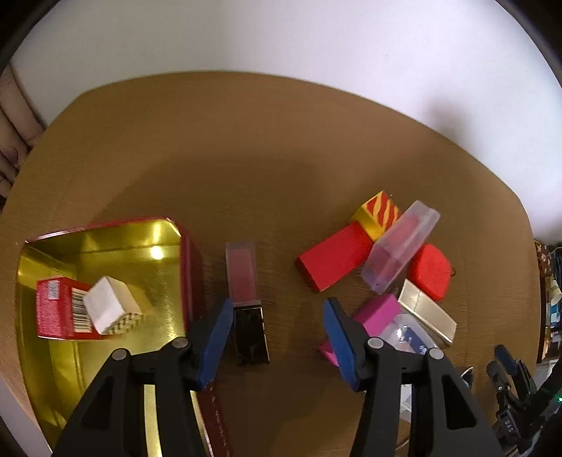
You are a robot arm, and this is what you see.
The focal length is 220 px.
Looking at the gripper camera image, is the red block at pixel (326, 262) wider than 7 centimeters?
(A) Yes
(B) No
B
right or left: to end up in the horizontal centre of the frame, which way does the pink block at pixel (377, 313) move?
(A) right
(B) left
B
